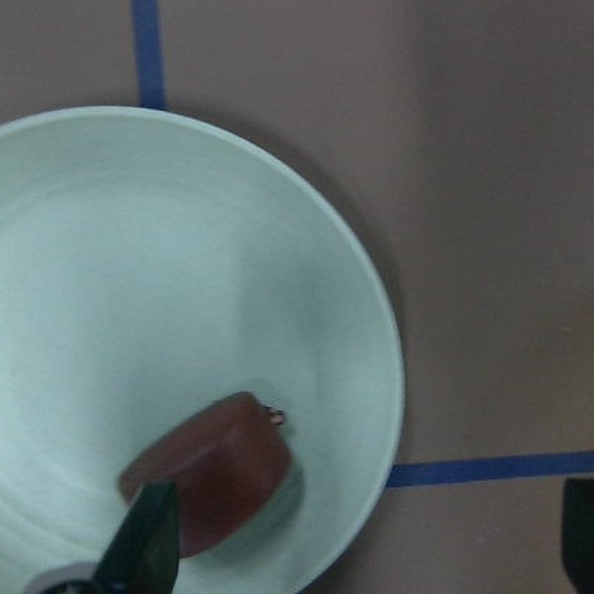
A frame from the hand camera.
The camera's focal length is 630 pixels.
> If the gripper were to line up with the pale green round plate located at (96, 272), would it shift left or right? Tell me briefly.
Should be left.
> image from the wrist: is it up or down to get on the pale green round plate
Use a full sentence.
Head up to aim at the pale green round plate.
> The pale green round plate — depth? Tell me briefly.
24.4 cm, roughly.
